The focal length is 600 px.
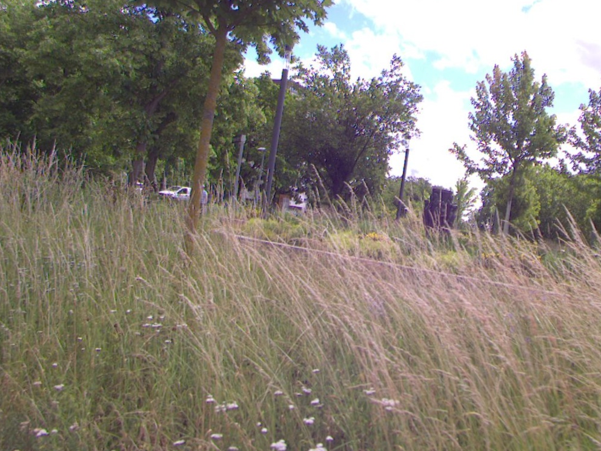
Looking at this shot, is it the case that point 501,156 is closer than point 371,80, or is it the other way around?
point 501,156

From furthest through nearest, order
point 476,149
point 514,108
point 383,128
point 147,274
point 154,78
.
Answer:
1. point 383,128
2. point 154,78
3. point 476,149
4. point 514,108
5. point 147,274

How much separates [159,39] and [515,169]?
12.7 m

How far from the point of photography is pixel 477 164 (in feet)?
59.4

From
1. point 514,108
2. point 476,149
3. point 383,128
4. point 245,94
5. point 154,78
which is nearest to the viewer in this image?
point 514,108

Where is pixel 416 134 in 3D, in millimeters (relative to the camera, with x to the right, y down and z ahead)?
(7570, -5698, 38046)

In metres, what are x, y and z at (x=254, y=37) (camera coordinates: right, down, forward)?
(-0.50, -2.04, 6.91)

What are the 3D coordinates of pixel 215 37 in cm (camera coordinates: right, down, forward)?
(-80, -176, 602)

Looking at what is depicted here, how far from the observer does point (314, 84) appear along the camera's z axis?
35.8m

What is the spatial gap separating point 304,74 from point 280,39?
29669mm

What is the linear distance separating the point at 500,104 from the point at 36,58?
1460 centimetres

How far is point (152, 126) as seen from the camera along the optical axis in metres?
22.0

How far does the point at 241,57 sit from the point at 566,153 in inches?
464

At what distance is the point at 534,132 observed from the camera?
17533 millimetres

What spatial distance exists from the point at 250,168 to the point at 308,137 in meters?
14.5

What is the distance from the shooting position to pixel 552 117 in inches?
651

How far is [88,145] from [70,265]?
96.7 ft

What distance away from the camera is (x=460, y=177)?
50.8 metres

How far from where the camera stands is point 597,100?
657 inches

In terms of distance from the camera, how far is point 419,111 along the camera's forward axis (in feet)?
108

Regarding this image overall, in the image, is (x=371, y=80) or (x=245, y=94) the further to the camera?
(x=371, y=80)

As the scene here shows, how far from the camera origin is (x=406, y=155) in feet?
114

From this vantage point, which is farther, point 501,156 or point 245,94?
point 245,94
